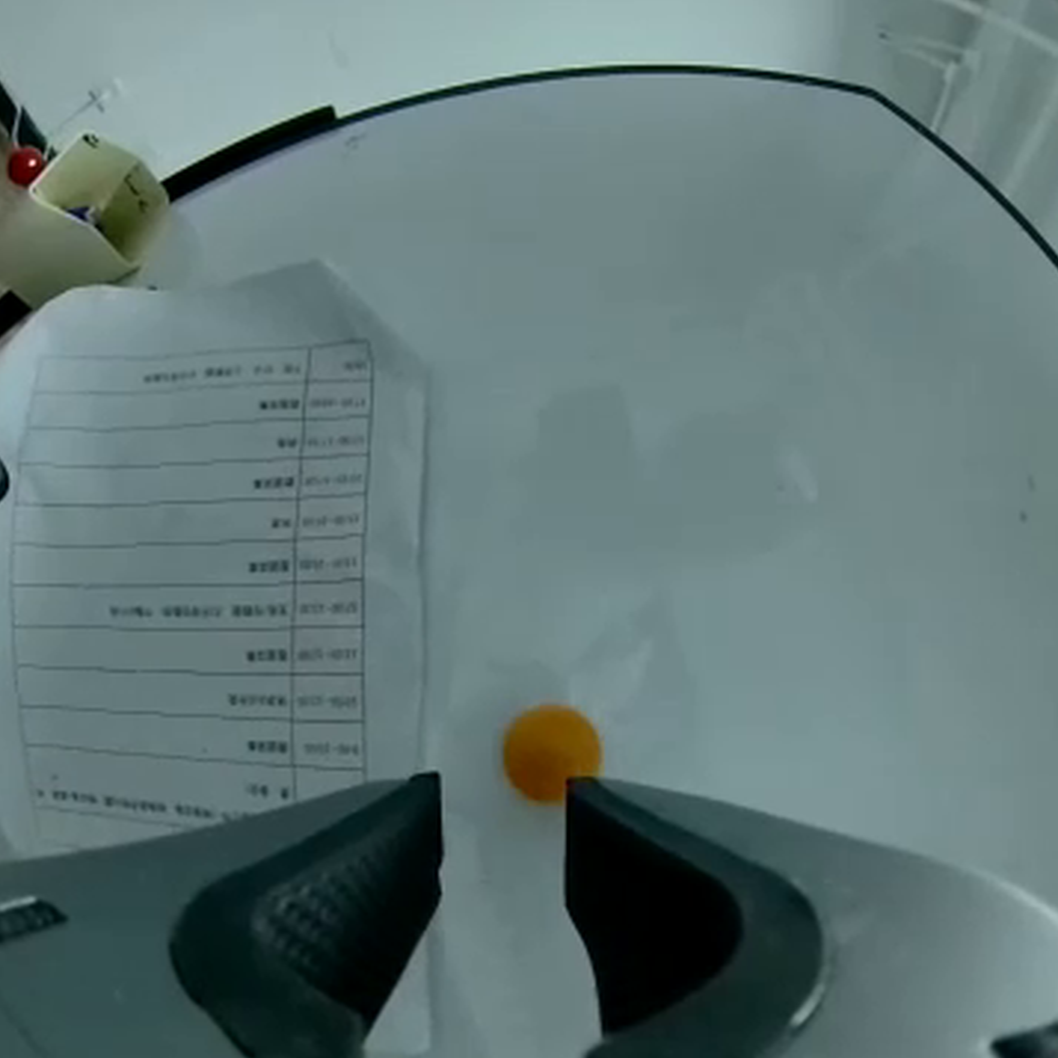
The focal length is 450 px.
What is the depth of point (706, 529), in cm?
15.2
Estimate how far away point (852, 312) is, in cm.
17.8
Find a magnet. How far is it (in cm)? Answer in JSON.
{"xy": [552, 748], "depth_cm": 12.8}
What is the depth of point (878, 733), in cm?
12.3
